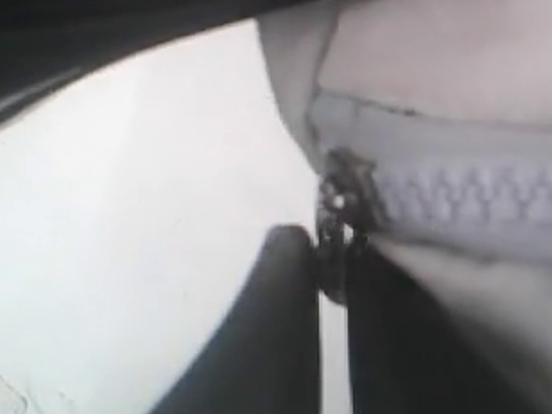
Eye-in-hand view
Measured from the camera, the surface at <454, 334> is 3.5 in away.
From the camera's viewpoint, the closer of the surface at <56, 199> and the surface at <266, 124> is the surface at <266, 124>.
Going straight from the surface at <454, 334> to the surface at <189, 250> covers 8.8 in.
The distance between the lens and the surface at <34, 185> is 13.6 in.
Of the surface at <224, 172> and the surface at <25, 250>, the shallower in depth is the surface at <224, 172>.
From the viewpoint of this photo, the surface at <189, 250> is 12.1 in away.
